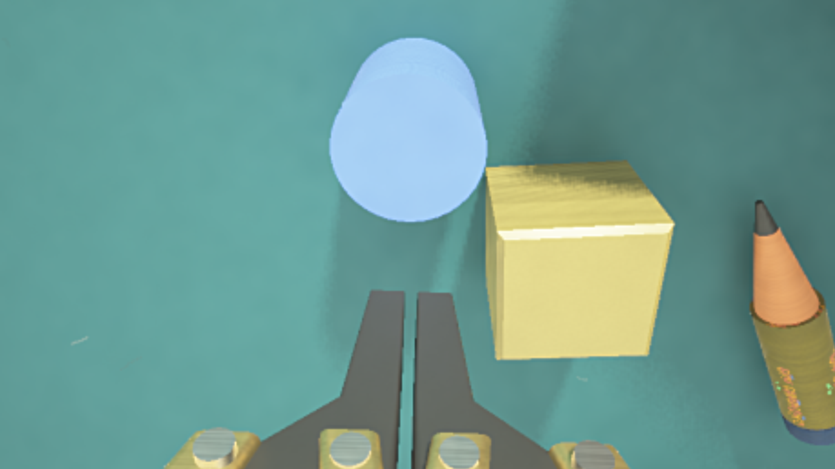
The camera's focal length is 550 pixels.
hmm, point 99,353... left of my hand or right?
That's left.

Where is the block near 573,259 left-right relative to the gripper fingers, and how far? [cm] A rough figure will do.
Just about 3 centimetres to the right.

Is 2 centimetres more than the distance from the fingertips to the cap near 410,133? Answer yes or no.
No

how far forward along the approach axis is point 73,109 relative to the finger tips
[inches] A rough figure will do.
That'd be 2 inches.

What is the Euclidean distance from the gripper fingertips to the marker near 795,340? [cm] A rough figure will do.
I estimate 11 centimetres.

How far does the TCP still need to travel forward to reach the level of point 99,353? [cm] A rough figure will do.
Approximately 5 centimetres.

